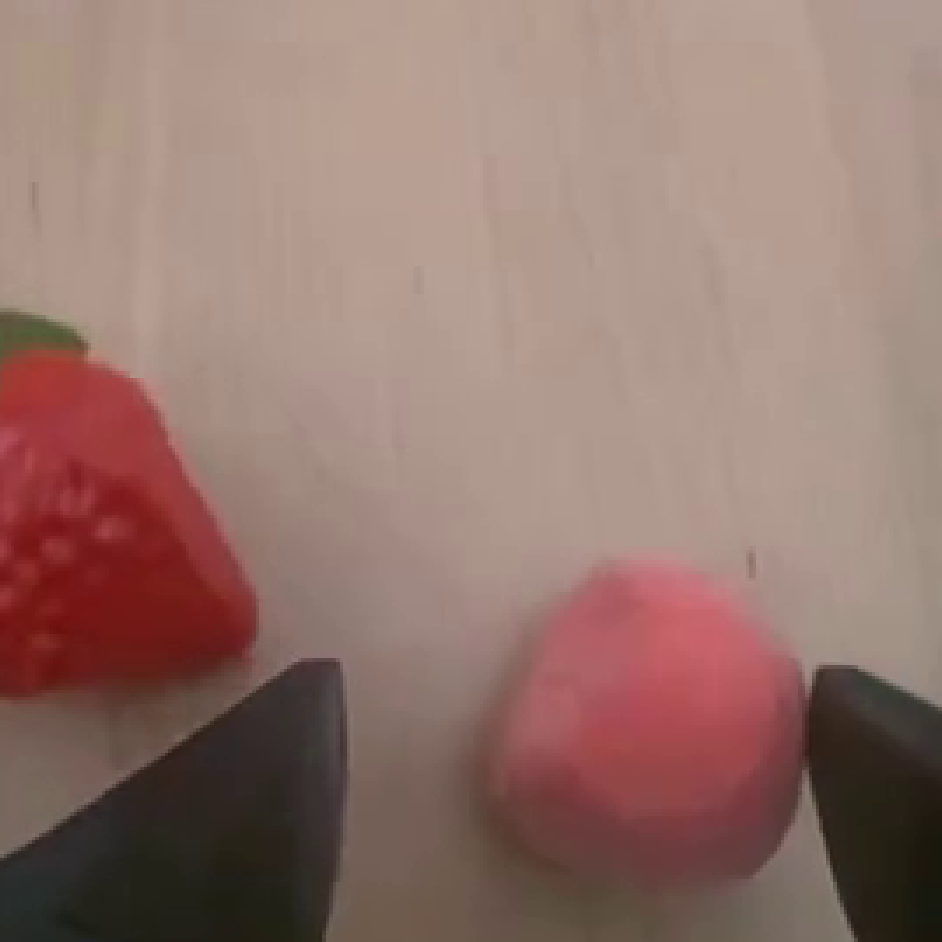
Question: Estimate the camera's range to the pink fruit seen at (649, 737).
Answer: 10.6 centimetres.

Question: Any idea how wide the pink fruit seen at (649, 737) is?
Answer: Maybe 2.9 centimetres.

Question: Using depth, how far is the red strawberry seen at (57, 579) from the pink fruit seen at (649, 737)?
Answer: That's roughly 5.4 centimetres.

